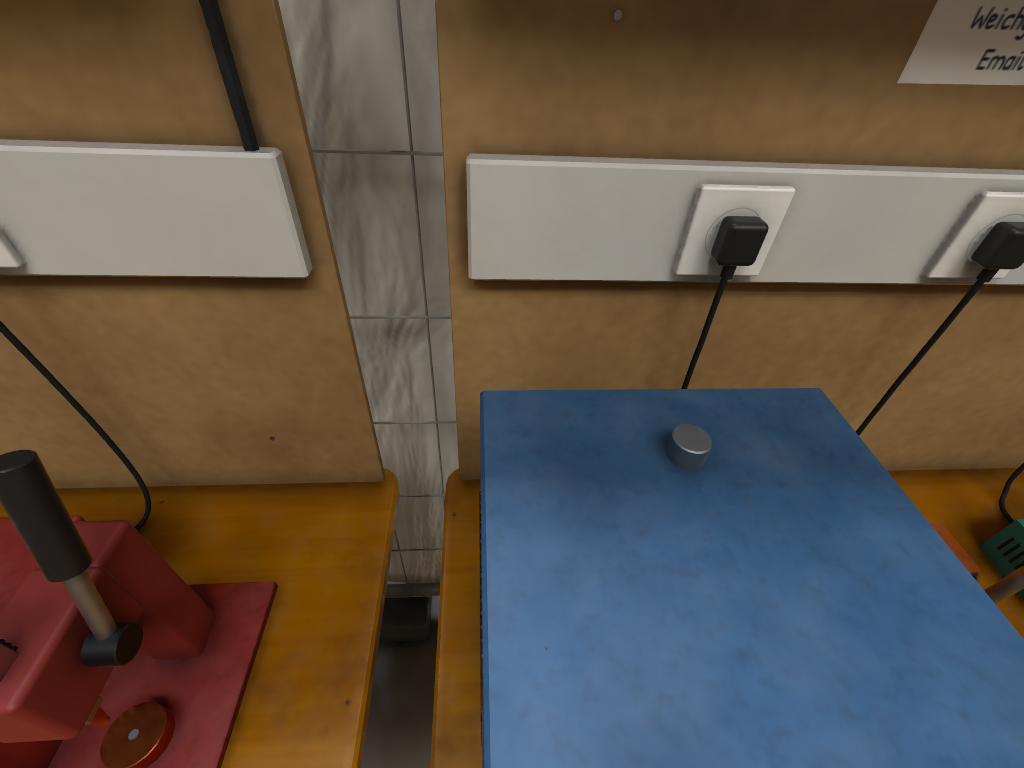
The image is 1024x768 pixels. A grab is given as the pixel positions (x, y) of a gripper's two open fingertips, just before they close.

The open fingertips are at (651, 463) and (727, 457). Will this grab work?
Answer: Yes

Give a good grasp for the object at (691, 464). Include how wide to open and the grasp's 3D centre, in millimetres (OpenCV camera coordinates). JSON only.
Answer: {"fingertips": [[653, 438], [719, 468]], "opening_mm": 49, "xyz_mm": [126, 50, 339]}

